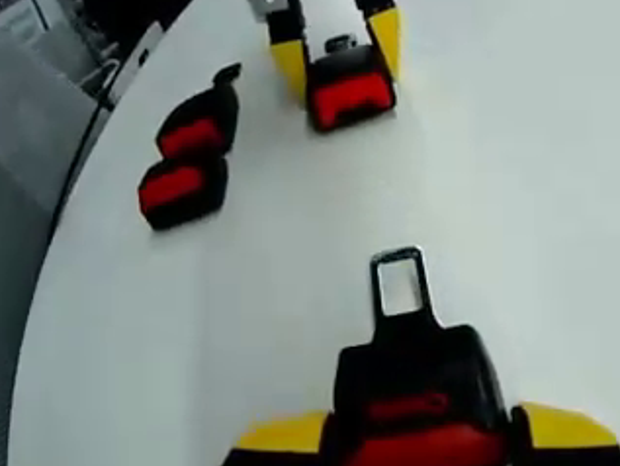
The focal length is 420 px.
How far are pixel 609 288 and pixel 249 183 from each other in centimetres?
19.7

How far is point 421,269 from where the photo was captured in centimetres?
15.9

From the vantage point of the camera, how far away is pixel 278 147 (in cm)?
25.8

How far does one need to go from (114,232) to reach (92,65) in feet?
5.82

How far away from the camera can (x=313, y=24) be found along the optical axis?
40.3 cm

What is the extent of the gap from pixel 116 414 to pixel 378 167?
0.604 feet

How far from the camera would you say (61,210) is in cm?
33.1

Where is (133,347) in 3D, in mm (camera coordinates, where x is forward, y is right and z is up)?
(194, -93, -57)

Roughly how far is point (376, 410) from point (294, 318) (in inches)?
2.78

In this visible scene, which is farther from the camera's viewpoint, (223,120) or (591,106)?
(223,120)

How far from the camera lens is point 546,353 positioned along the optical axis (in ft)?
0.40

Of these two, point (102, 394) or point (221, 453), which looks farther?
point (102, 394)

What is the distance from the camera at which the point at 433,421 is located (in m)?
0.10

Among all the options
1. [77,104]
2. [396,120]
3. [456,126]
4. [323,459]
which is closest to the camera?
[323,459]

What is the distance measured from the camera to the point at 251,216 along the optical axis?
0.734ft

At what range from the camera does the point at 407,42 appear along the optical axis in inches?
12.05

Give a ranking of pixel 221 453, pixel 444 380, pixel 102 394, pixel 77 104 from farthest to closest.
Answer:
pixel 77 104 → pixel 102 394 → pixel 221 453 → pixel 444 380

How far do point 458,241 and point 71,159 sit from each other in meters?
0.41

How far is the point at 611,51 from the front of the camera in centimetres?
22.0

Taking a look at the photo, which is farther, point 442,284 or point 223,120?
point 223,120

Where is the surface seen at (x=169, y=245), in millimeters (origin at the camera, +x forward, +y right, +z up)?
(234, -84, -7)

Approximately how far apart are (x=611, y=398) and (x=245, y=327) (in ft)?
0.48

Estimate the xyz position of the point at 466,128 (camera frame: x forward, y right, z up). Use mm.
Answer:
(211, 85, 59)
